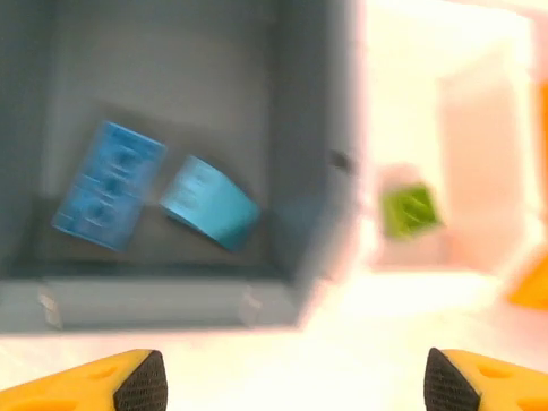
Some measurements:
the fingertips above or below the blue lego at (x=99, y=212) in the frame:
Below
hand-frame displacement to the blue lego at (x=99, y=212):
Left: 10.4 cm, then down: 3.5 cm, then forward: 14.4 cm
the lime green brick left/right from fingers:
Right: 7.7 cm
